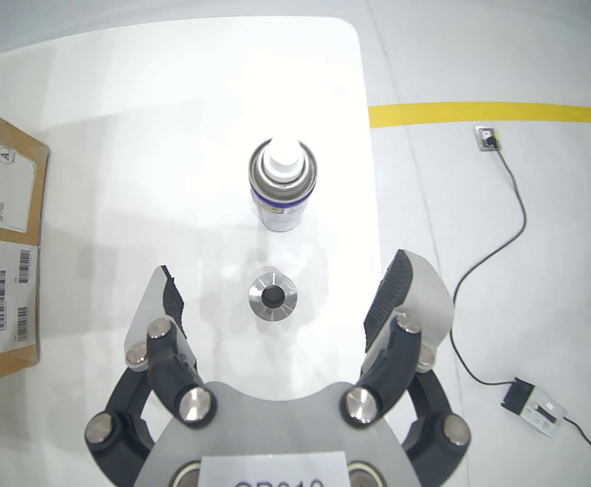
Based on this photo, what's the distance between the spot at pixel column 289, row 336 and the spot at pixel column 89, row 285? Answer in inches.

7.9in

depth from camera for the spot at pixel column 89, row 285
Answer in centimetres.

21.1cm

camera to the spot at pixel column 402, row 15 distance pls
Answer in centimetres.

100.7cm

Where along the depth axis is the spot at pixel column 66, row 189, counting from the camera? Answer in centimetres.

21.9cm

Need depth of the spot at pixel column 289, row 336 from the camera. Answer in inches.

8.4in

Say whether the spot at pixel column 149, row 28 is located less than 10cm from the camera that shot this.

No

